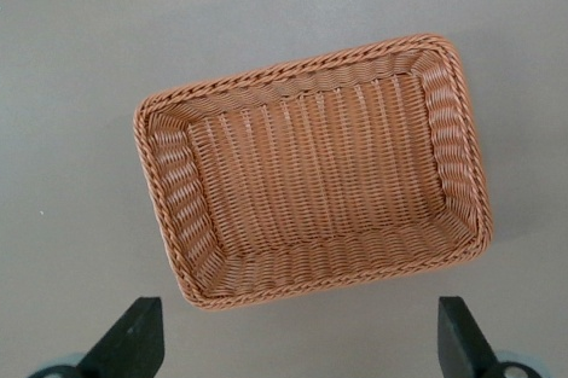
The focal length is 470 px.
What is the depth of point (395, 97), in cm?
52.9
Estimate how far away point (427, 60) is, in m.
0.49
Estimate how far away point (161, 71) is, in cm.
53.8
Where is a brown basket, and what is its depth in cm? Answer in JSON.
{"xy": [320, 173], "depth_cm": 54.1}
